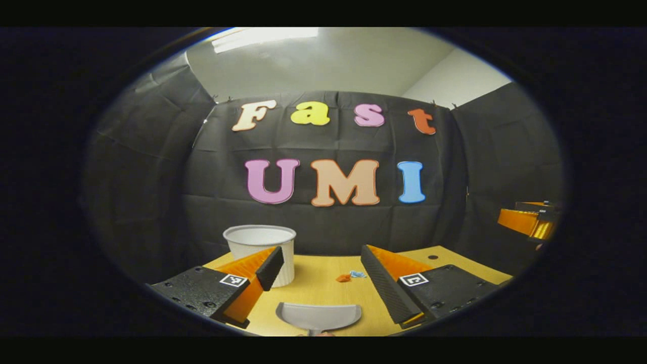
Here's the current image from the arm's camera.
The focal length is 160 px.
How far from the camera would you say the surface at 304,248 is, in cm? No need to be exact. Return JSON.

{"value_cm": 69}

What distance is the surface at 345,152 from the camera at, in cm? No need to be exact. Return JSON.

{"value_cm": 72}

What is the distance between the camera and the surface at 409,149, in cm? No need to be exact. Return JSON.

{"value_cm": 72}

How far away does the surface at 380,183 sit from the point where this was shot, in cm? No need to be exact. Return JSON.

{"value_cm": 70}

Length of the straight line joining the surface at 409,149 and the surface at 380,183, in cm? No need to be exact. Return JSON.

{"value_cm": 26}

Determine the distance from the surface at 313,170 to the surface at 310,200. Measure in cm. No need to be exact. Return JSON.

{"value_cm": 15}

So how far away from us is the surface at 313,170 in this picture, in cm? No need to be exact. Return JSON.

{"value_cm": 70}

